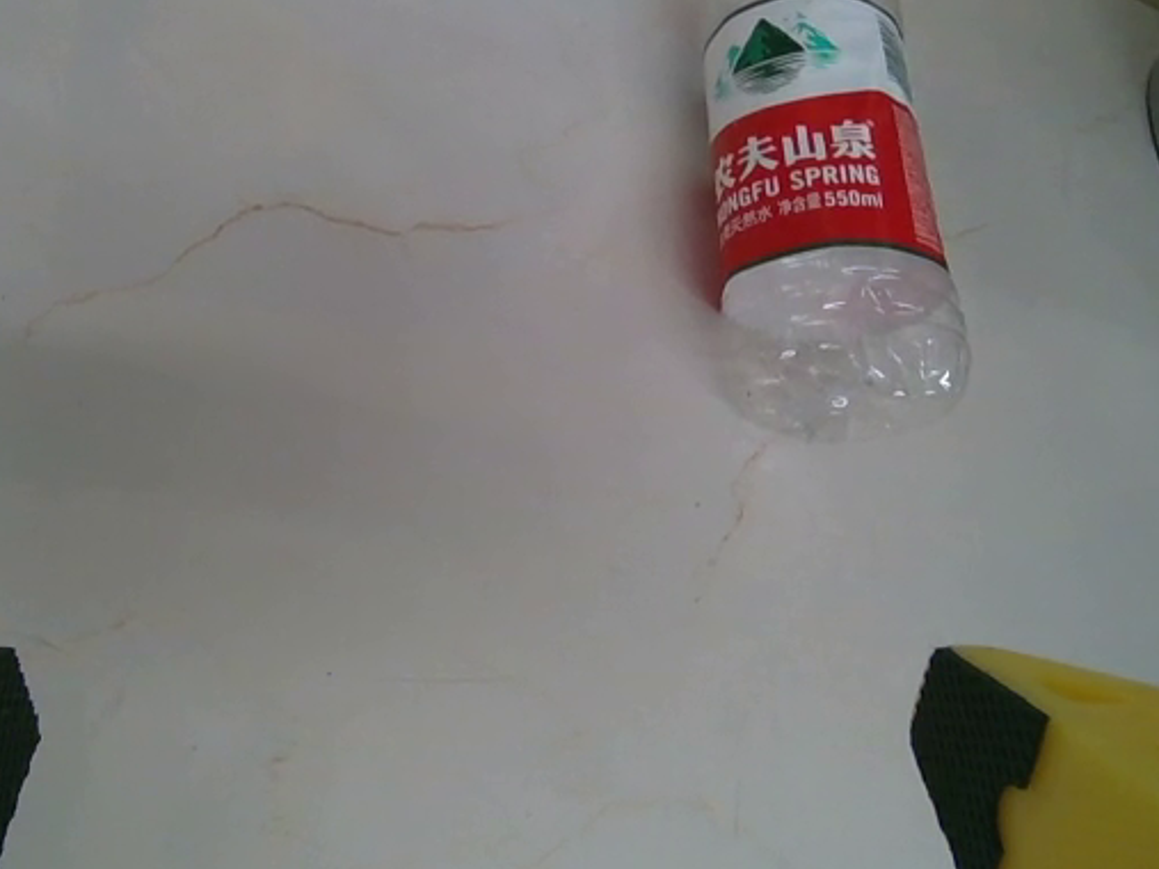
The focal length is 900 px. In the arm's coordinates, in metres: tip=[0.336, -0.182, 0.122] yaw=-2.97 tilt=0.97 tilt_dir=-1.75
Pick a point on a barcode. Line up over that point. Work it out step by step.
Barcode: pixel (894, 58)
Spot straight below the gripper: (233, 738)
Error right in the picture ≈ 0.169 m
Error up in the picture ≈ 0.190 m
Picture right, in the arm's axes = (cos(yaw), sin(yaw)) = (cos(-2.97), sin(-2.97)) = (-0.985, -0.171)
Picture up, in the arm's axes = (-sin(yaw), cos(yaw)) = (0.171, -0.985)
Move = error right · picture right + error up · picture up = 0.169 · (-0.985, -0.171) + 0.190 · (0.171, -0.985) = (-0.134, -0.216) m
Goal = tip + move = (0.336, -0.182) + (-0.134, -0.216) = (0.202, -0.398) m
Distance to move = √((-0.134)² + (-0.216)²) = 0.254 m
Already lined up (within 0.02 m)? 0.254 ≥ 0.02, so no
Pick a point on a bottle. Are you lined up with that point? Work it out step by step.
Bottle: pixel (844, 321)
Spot straight below the gripper: (233, 738)
Error right in the picture ≈ 0.141 m
Error up in the picture ≈ 0.101 m
Picture right, in the arm's axes = (cos(yaw), sin(yaw)) = (cos(-2.97), sin(-2.97)) = (-0.985, -0.171)
Picture up, in the arm's axes = (-sin(yaw), cos(yaw)) = (0.171, -0.985)
Move = error right · picture right + error up · picture up = 0.141 · (-0.985, -0.171) + 0.101 · (0.171, -0.985) = (-0.122, -0.124) m
Goal = tip + move = (0.336, -0.182) + (-0.122, -0.124) = (0.214, -0.306) m
Distance to move = √((-0.122)² + (-0.124)²) = 0.174 m
Lined up (within 0.02 m)? 0.174 ≥ 0.02, so no
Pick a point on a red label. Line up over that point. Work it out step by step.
Red label: pixel (812, 172)
Spot straight below the gripper: (233, 738)
Error right in the picture ≈ 0.136 m
Error up in the picture ≈ 0.144 m
Picture right, in the arm's axes = (cos(yaw), sin(yaw)) = (cos(-2.97), sin(-2.97)) = (-0.985, -0.171)
Picture up, in the arm's axes = (-sin(yaw), cos(yaw)) = (0.171, -0.985)
Move = error right · picture right + error up · picture up = 0.136 · (-0.985, -0.171) + 0.144 · (0.171, -0.985) = (-0.109, -0.165) m
Goal = tip + move = (0.336, -0.182) + (-0.109, -0.165) = (0.227, -0.347) m
Distance to move = √((-0.109)² + (-0.165)²) = 0.198 m
Already lined up (within 0.02 m)? 0.198 ≥ 0.02, so no
